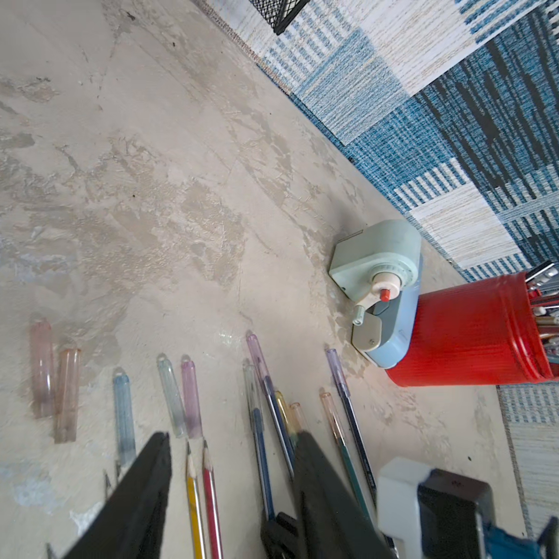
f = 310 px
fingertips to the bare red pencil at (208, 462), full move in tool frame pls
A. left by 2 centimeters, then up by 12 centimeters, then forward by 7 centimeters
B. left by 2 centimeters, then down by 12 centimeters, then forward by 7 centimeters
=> B
